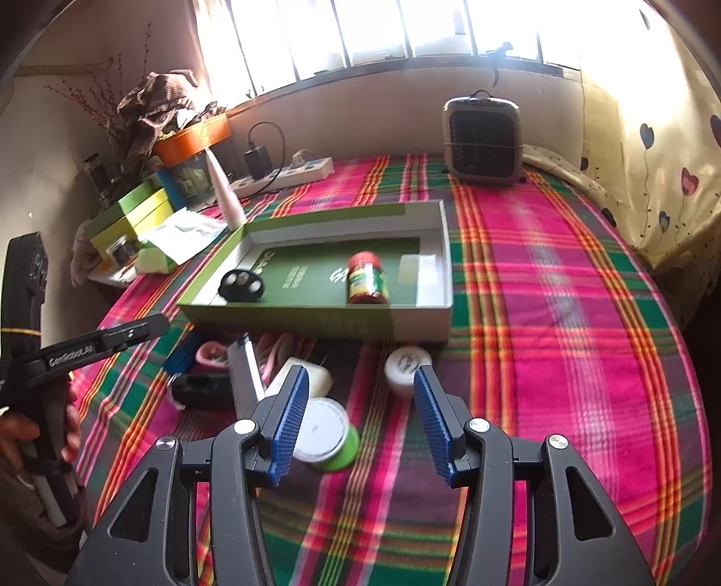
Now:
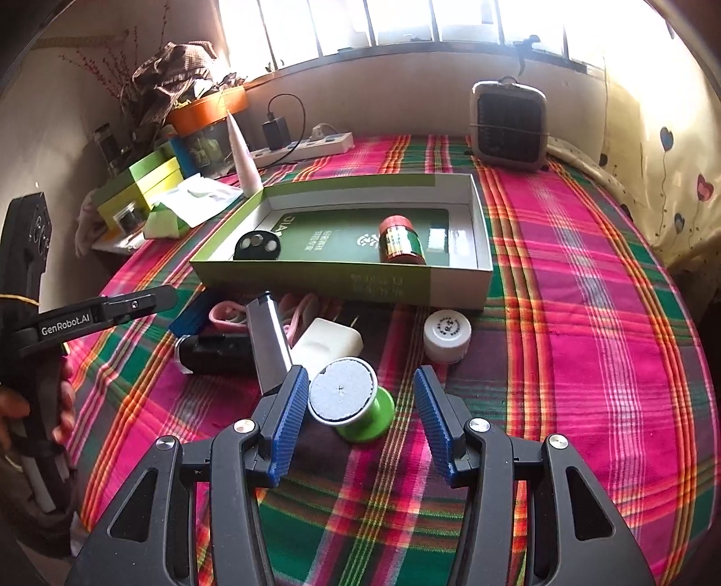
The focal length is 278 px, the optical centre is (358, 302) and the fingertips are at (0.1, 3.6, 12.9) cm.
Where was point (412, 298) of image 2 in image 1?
[378, 335]
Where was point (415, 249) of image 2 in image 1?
[378, 289]
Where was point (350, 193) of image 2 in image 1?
[325, 227]
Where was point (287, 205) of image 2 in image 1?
[268, 240]
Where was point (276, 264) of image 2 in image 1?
[254, 306]
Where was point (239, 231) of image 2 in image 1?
[223, 269]
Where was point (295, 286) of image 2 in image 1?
[272, 325]
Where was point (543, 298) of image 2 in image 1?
[511, 324]
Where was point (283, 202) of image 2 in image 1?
[263, 238]
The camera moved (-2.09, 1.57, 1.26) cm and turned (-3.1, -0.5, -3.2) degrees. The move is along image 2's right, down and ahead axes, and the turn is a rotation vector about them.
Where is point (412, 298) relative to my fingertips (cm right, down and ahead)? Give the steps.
Match in image 1: (378, 335)
Lens distortion: small
Corrected for the turn = (378, 335) rotated by (3.1, 0.5, 3.2) degrees = (379, 321)
Shift in x = 379 − 412 = -33 px
Pixels from centre = 379 − 358 = 21 px
Depth = (focal length × move right − pixels from centre × move ahead) / shift = (278 × (-2.09) − 21 × 1.26) / (-33) = (-581.02 − 26.46) / (-33) = -607.48 / (-33) = 18.4 cm
Right of the camera = (x − centre x) × depth / focal length = (412 − 358) × 18.4 / 278 = 3.6 cm
Down from the camera = (y − centre y) × depth / focal length = (298 − 302) × 18.4 / 278 = -0.3 cm
From the fingertips = (right, down, depth) − fingertips = (3.6, -0.3, 18.4) − (0.1, 3.6, 12.9) = (3.5, -3.9, 5.5) cm
Between the fingers? no
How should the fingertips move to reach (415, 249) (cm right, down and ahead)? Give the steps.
Match in image 1: (378, 289)
Lens distortion: small
Corrected for the turn = (378, 289) rotated by (3.1, 0.5, 3.2) degrees = (382, 275)
Shift in x = 382 − 415 = -33 px
Pixels from centre = 382 − 358 = 24 px
Depth = (focal length × move right − pixels from centre × move ahead) / shift = (278 × (-2.09) − 24 × 1.26) / (-33) = (-581.02 − 30.24) / (-33) = -611.26 / (-33) = 18.5 cm
Right of the camera = (x − centre x) × depth / focal length = (415 − 358) × 18.5 / 278 = 3.8 cm
Down from the camera = (y − centre y) × depth / focal length = (249 − 302) × 18.5 / 278 = -3.5 cm
From the fingertips = (right, down, depth) − fingertips = (3.8, -3.5, 18.5) − (0.1, 3.6, 12.9) = (3.7, -7.1, 5.6) cm
Between the fingers? no
